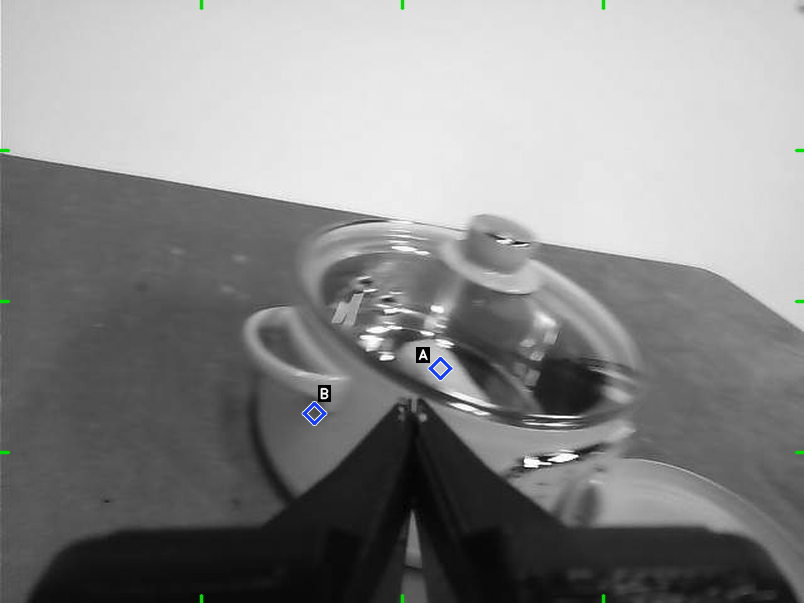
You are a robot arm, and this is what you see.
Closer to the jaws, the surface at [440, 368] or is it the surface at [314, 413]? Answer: Measured against the surface at [440, 368] and the surface at [314, 413], the gripper tips sit closer to the surface at [314, 413].
